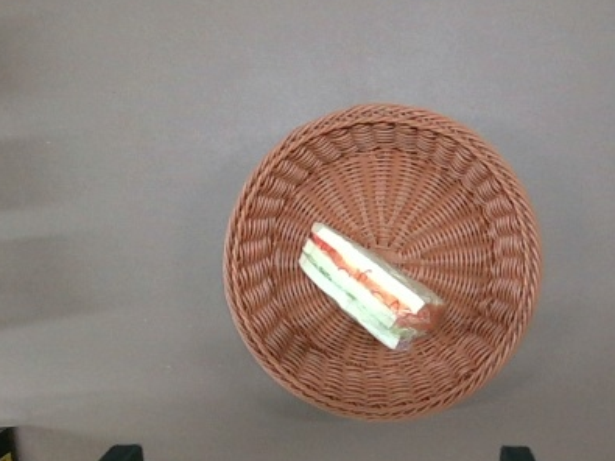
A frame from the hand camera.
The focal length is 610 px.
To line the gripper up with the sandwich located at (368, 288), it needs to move 1 centimetre right.
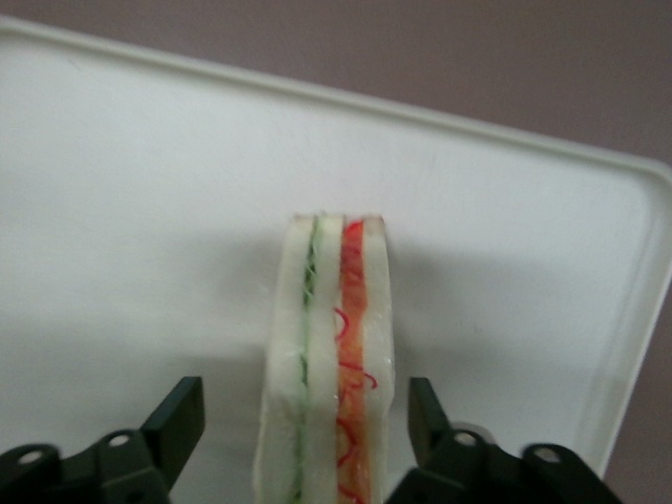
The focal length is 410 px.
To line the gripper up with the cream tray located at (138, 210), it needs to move 9 centimetres left.
